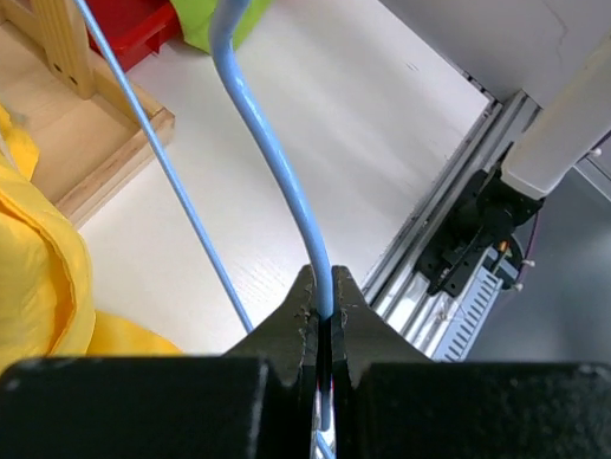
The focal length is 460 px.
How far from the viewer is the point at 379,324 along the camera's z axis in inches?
3.75

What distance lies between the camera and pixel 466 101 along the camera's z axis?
0.718 metres

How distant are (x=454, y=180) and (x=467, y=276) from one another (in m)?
0.144

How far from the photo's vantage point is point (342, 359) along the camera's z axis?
77 millimetres

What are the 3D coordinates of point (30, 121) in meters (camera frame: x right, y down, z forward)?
(-0.287, -0.113, 0.489)

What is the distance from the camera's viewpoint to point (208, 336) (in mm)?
477

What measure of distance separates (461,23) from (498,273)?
42.4 centimetres

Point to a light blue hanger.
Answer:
[262,134]

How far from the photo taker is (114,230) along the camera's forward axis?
481 mm

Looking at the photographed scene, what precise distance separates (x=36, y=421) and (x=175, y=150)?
52.6cm

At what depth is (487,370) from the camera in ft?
0.109

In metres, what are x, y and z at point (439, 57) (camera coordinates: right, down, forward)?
(0.217, -0.281, 0.732)

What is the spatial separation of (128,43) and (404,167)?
374 millimetres

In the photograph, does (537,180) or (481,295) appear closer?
(537,180)

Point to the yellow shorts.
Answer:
[8, 252]

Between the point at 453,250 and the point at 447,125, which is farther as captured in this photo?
the point at 447,125

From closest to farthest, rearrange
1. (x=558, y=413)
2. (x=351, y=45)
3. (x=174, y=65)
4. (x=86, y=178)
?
(x=558, y=413) → (x=86, y=178) → (x=174, y=65) → (x=351, y=45)

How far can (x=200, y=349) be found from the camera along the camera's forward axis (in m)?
0.471

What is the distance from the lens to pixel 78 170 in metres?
0.482
